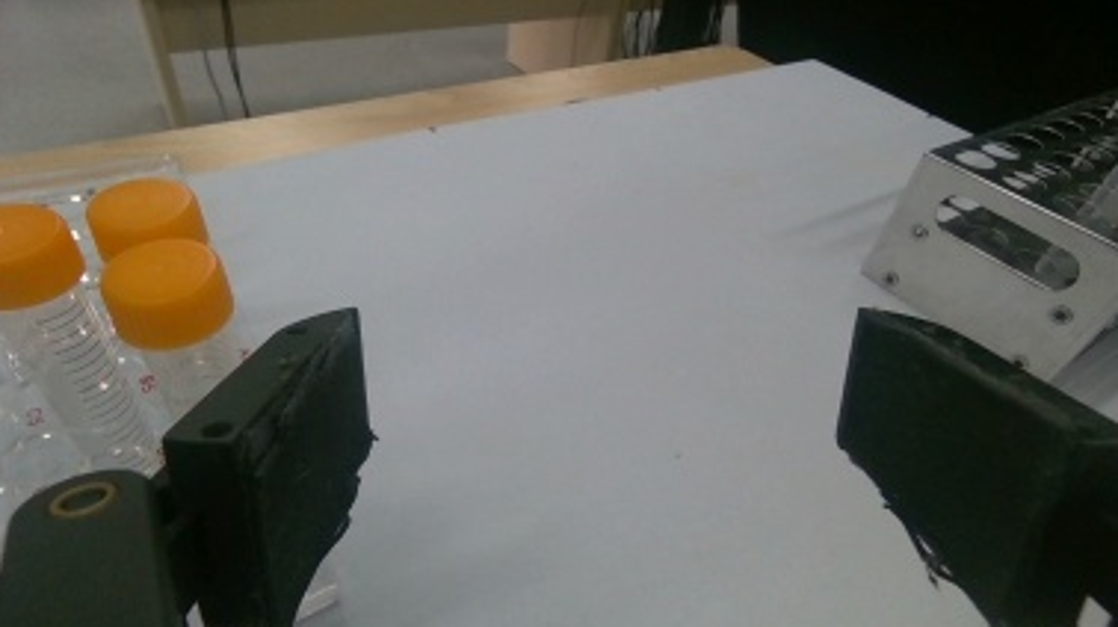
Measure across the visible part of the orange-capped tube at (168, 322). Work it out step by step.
True span: about 2.0 cm
Edge pixels: (135, 344), (229, 284)
Span in the image = sqrt((229 - 135)^2 + (344 - 284)^2) = 112 px
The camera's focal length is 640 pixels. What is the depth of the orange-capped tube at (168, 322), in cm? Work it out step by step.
Depth = focal length * true span / span in the image = 640 * 2.0 / 112 = 11.4 cm
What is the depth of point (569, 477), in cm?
23.8
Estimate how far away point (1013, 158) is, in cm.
30.9
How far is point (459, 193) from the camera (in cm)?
37.4
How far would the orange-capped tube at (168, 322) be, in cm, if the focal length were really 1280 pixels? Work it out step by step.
Depth = focal length * true span / span in the image = 1280 * 2.0 / 112 = 22.9 cm
